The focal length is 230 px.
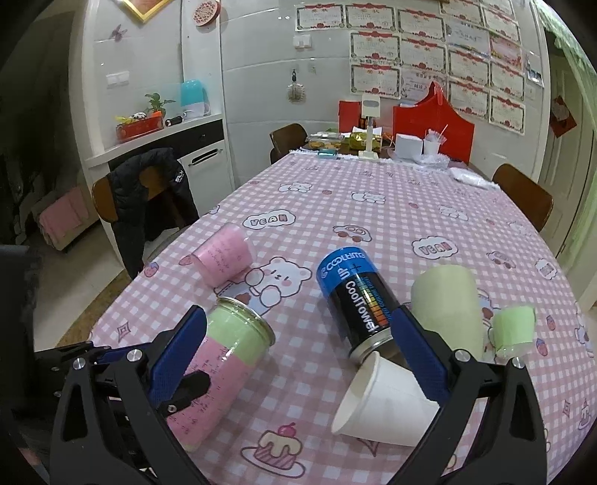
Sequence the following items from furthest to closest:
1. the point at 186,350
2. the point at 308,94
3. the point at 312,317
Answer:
the point at 308,94 → the point at 312,317 → the point at 186,350

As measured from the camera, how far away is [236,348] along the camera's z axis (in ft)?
0.528

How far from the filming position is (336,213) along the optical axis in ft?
1.434

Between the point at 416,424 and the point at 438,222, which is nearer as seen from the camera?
the point at 416,424

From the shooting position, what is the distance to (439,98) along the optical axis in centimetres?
73.0

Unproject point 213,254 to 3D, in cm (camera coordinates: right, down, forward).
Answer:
(-10.2, 1.3, 26.6)

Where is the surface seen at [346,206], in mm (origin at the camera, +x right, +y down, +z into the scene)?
(100, -76, 461)

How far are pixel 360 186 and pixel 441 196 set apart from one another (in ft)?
0.736

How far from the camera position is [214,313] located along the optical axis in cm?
18.1

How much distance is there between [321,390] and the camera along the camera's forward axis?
0.589 feet

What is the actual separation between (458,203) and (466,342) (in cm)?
47.4

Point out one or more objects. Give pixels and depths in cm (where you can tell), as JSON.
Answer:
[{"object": "blue-and-black CoolTowel can", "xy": [353, 302], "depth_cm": 19.3}, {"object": "small green cup", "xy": [513, 325]}, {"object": "white paper cup", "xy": [384, 405], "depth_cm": 11.1}, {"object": "pale green cup", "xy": [448, 302], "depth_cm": 16.7}]

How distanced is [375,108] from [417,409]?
31.87 inches

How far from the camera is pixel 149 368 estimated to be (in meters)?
0.061

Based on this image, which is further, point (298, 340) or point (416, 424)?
point (298, 340)

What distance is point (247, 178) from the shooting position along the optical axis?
157.8 cm

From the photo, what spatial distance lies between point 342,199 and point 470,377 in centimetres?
45.9

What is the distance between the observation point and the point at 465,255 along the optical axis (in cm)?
32.0
